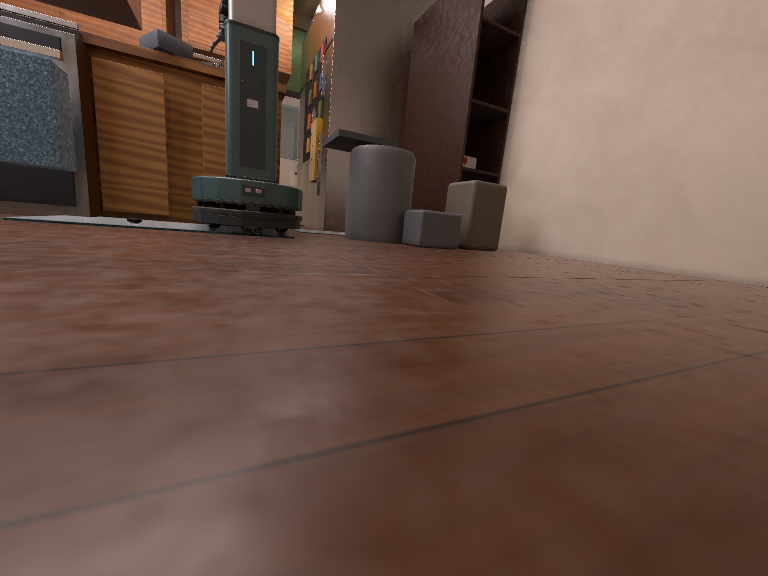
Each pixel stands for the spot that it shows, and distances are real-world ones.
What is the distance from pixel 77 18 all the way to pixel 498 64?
3854 millimetres

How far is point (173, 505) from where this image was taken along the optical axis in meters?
0.123

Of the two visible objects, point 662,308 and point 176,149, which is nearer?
point 662,308

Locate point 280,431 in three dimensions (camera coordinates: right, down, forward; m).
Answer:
(-0.055, 0.077, 0.170)

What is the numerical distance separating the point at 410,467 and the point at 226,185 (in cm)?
154.6

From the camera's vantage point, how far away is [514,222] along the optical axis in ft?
8.548

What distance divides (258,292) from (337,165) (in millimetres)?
2958

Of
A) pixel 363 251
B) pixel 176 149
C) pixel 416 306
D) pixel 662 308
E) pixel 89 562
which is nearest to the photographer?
pixel 89 562

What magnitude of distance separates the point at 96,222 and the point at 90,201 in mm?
486

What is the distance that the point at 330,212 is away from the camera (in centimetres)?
321.6

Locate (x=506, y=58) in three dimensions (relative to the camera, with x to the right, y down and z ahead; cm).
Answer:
(100.9, -189.1, 262.1)

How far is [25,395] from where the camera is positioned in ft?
0.593

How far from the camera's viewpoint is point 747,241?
1.429 meters

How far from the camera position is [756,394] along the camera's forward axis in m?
0.274

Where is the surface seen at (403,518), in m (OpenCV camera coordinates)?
(0.008, 0.092, 0.126)

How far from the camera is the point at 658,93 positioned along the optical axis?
1.726 metres

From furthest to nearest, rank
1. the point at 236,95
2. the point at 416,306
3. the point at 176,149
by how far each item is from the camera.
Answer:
the point at 176,149 > the point at 236,95 > the point at 416,306

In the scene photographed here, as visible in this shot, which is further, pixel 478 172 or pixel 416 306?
pixel 478 172

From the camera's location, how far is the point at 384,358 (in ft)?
0.906

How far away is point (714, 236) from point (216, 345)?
7.078ft

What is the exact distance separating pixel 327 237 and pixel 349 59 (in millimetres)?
2040

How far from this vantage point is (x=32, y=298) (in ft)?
1.136

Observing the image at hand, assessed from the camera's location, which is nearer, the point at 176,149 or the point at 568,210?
the point at 176,149
